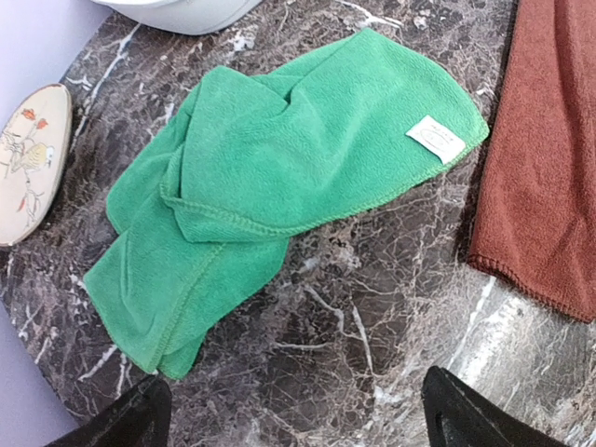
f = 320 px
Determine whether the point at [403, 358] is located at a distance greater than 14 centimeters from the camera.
Yes.
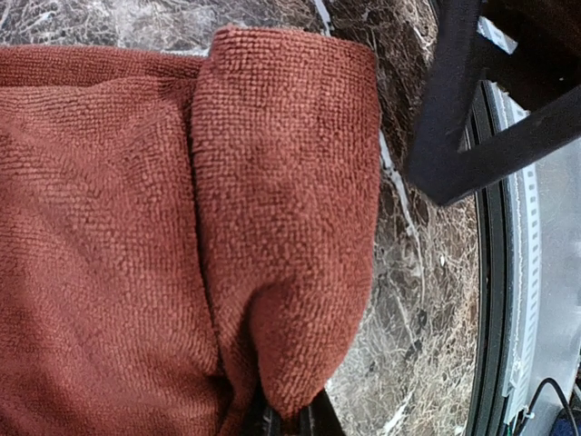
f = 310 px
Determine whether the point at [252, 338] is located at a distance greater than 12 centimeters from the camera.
No.
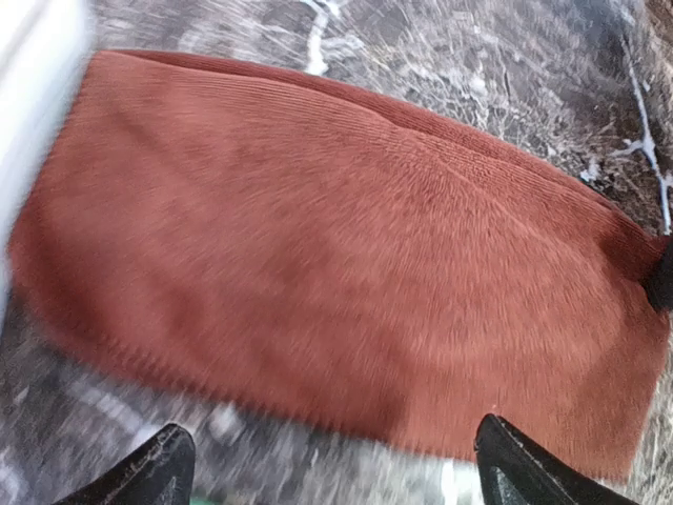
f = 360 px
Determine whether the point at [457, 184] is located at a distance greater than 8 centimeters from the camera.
Yes.
